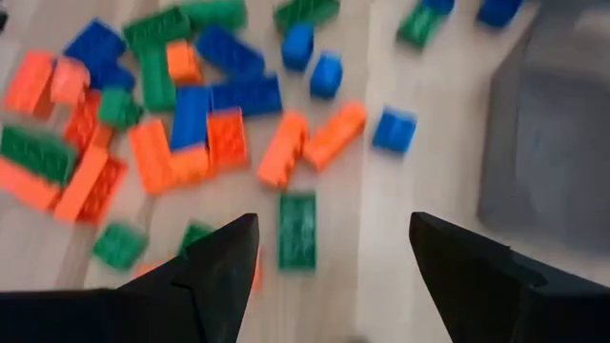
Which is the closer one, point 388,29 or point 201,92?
point 201,92

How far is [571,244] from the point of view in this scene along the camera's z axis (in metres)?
0.262

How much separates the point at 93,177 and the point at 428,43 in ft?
1.135

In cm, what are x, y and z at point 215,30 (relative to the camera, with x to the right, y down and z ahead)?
(-8.9, -14.1, 30.4)

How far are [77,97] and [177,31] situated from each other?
112 mm

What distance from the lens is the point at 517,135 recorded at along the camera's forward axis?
28.8cm

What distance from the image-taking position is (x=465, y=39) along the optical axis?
323 millimetres

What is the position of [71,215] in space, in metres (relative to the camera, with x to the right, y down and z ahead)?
(-0.193, 0.035, 0.251)

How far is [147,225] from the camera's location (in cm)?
27.5

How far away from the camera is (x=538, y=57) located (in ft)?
0.988

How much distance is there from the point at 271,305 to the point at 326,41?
10.37 inches

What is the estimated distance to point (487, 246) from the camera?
8.2cm

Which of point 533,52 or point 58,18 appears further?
point 58,18

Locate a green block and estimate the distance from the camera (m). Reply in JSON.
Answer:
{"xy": [297, 229], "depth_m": 0.252}

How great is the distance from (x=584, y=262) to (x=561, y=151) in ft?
0.326

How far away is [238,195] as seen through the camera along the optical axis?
281mm

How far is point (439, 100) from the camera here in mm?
303

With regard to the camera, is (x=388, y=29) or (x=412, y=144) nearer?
(x=412, y=144)
